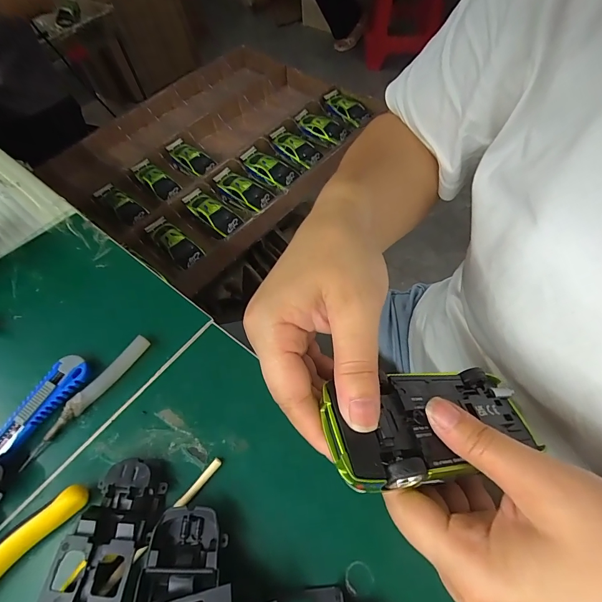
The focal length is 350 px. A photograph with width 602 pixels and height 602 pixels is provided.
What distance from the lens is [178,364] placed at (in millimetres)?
266

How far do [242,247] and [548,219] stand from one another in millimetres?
474

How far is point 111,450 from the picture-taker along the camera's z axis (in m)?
0.24

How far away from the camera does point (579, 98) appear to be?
17.8 centimetres

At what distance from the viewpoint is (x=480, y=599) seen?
0.437ft

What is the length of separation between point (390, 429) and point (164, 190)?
2.059 feet

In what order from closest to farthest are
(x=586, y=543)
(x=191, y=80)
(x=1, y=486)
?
1. (x=586, y=543)
2. (x=1, y=486)
3. (x=191, y=80)

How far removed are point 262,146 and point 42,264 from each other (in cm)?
49.6

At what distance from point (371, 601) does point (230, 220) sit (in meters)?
0.55

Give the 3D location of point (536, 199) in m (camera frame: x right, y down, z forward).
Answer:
(0.136, -0.059, 0.203)

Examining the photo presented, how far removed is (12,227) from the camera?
341mm

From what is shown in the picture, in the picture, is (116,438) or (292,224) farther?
(292,224)

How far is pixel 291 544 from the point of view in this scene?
0.21 m

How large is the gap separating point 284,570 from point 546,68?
31.2 cm

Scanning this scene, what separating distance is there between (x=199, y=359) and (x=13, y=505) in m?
0.14

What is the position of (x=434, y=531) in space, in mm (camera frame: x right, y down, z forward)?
(57, 99, 151)

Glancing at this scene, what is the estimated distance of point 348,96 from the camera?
0.77 metres

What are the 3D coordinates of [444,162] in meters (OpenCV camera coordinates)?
(0.111, -0.107, 0.271)

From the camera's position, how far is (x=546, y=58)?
0.19 metres

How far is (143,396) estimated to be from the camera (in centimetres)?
25.4

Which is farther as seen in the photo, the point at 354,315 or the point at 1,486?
the point at 1,486

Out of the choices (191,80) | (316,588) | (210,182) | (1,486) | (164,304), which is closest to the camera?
(316,588)
